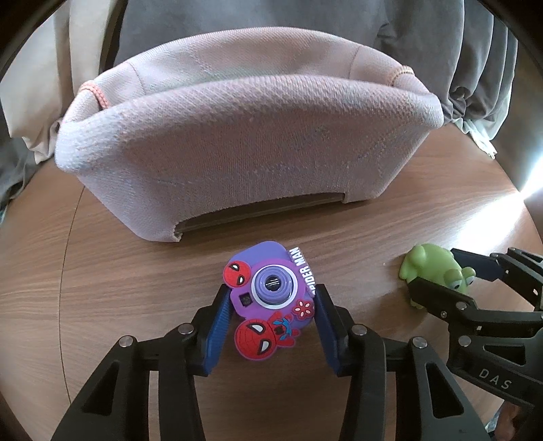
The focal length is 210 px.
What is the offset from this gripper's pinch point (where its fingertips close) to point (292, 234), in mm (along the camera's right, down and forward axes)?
(15, -30, 28)

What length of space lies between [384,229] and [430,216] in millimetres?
82

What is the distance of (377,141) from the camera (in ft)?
0.309

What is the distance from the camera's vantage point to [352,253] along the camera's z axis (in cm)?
15.5

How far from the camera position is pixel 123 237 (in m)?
0.149

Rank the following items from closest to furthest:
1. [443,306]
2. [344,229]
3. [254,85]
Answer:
[254,85]
[443,306]
[344,229]

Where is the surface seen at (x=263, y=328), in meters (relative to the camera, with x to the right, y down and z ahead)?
(-0.005, 0.053, 0.102)

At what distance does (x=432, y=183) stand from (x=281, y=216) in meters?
0.229

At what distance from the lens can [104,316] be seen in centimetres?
11.2

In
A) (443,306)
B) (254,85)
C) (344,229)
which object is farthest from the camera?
(344,229)

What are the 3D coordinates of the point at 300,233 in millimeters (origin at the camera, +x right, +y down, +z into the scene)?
(21, 3, 160)

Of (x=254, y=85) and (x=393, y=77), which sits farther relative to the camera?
(x=393, y=77)

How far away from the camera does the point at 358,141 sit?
0.092m

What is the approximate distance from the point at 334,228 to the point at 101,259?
20.4 centimetres

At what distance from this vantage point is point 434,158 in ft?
0.827

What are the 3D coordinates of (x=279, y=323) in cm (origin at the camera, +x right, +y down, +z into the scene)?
(0.4, 5.1, 10.5)

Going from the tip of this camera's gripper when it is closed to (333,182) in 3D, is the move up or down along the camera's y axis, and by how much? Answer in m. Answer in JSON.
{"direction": "up", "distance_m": 0.065}

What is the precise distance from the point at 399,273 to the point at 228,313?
0.138 metres

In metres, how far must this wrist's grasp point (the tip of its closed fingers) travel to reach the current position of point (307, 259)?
0.034

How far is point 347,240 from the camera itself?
0.160 metres

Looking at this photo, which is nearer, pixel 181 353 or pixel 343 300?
pixel 181 353

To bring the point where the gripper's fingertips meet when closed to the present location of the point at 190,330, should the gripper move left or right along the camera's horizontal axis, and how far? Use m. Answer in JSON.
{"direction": "left", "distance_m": 0.035}

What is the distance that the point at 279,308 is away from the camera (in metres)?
0.108

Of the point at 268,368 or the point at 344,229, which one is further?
the point at 344,229

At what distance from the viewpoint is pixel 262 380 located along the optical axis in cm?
11.0

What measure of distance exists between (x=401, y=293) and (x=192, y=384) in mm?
161

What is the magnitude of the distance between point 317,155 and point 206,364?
4.19 inches
